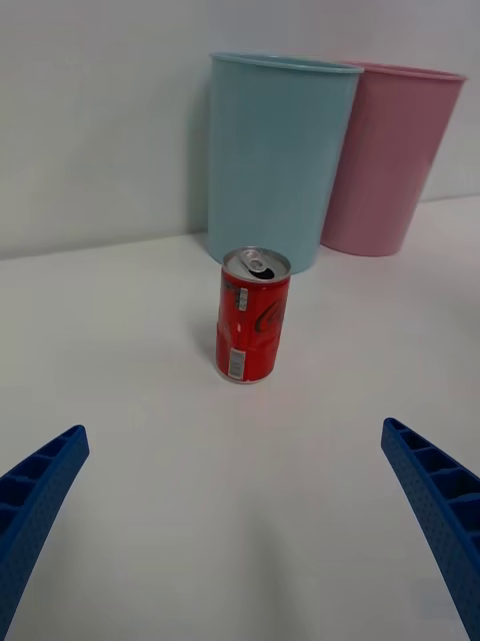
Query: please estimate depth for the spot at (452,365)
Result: About 372 millimetres from the camera.
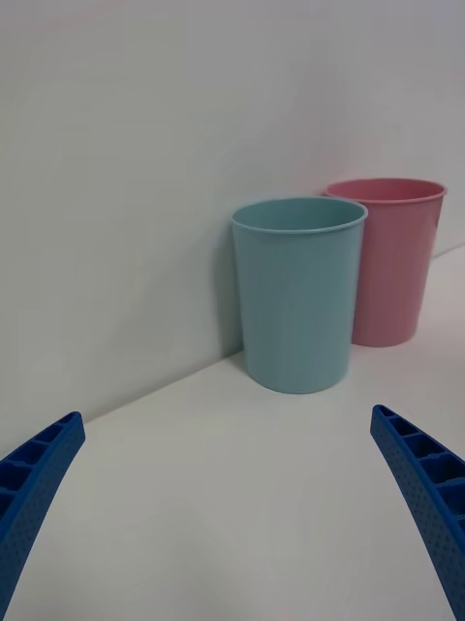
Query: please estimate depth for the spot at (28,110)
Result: About 349 millimetres from the camera.
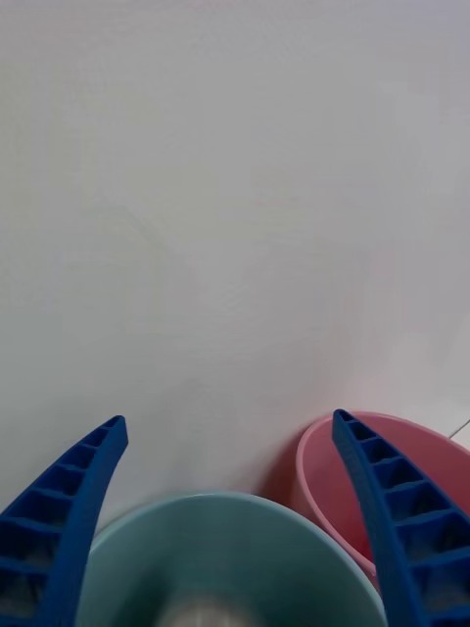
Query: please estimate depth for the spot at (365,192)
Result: About 247 millimetres from the camera.
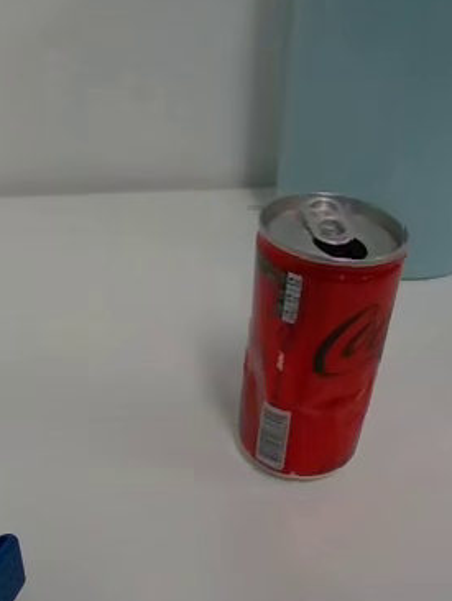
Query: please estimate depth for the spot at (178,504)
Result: About 244 millimetres from the camera.
